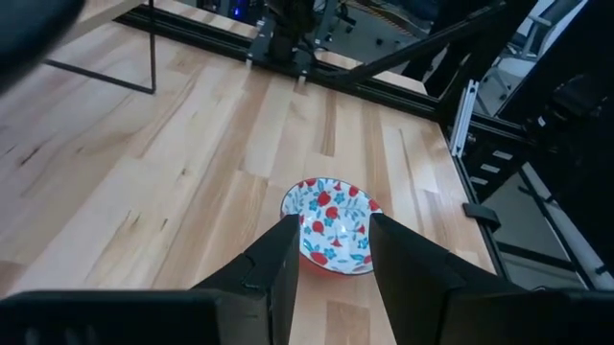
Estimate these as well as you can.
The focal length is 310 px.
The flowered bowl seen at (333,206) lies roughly 10.3in from the fingertips.
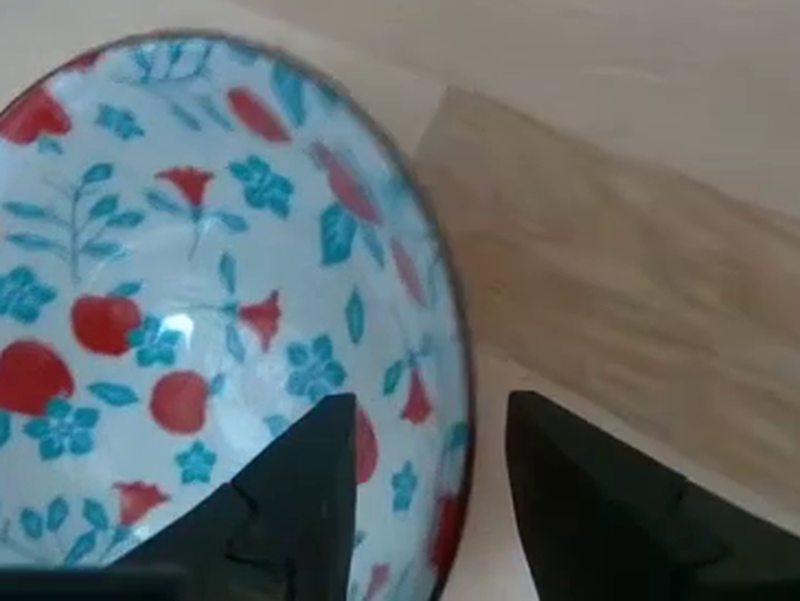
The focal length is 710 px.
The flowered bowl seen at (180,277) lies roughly 3.0in from the fingertips.
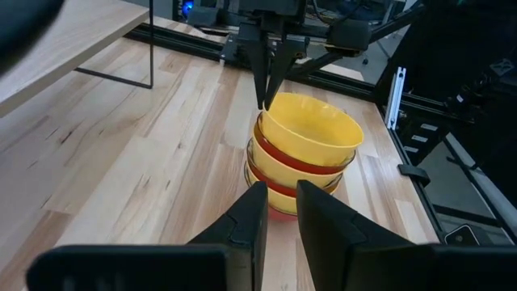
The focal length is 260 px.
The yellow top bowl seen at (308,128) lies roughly 9.1in from the fingertips.
